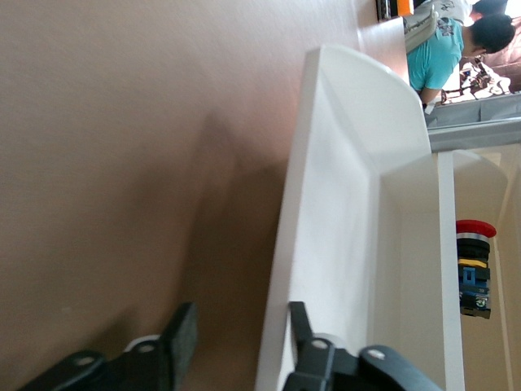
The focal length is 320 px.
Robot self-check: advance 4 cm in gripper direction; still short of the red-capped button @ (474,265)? yep
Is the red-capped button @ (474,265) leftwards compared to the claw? nope
